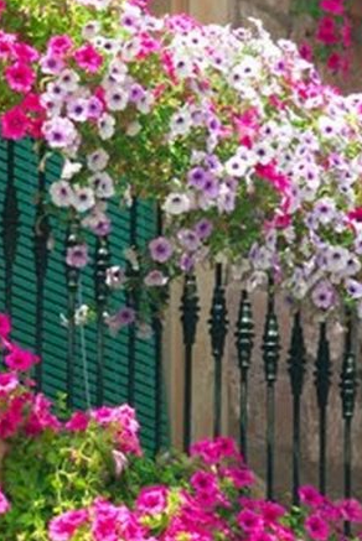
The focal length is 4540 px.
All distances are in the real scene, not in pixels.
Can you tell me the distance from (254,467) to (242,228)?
1485 millimetres

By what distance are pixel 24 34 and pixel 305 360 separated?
159 cm

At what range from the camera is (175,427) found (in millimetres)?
12403

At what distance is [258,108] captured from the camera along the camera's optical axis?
37.1 feet

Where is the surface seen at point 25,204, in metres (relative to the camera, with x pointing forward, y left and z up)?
(12.11, 0.41, 0.17)

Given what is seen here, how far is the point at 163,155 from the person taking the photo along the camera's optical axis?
11091 mm

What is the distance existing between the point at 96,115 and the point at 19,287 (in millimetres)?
1159

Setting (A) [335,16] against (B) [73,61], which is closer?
(B) [73,61]

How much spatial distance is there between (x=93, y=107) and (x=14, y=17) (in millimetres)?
283

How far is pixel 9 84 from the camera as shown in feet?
35.2

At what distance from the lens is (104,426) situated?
1057cm

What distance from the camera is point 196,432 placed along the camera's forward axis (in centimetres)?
1241

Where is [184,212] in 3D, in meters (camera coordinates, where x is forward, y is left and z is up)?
(11.21, -0.01, 0.14)

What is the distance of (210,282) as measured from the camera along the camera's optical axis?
41.2 feet

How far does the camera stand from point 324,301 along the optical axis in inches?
456

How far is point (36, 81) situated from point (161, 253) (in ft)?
2.42

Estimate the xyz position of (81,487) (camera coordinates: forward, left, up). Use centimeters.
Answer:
(1039, 23, -50)

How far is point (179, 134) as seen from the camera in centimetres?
1107

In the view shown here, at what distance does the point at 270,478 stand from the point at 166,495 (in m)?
1.15

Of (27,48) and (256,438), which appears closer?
(27,48)

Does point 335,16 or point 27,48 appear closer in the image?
point 27,48
